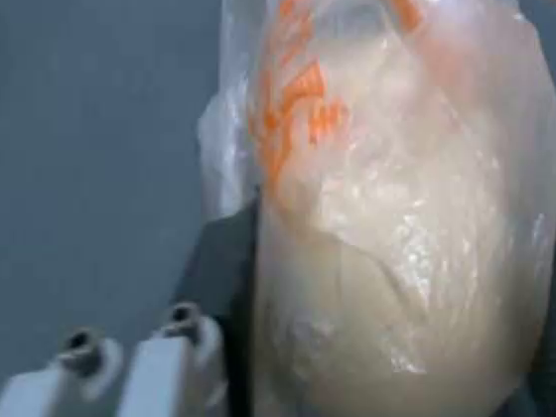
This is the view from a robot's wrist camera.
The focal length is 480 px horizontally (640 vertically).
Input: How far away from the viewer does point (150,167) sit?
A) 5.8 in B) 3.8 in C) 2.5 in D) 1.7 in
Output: A)
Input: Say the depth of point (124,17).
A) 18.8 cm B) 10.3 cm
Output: A)
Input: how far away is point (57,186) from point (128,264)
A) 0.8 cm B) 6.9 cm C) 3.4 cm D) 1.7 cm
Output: C)
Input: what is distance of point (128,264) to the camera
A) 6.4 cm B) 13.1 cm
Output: B)
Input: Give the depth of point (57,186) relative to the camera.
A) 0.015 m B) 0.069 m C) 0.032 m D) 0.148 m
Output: D)
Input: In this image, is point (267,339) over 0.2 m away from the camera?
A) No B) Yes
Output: A)
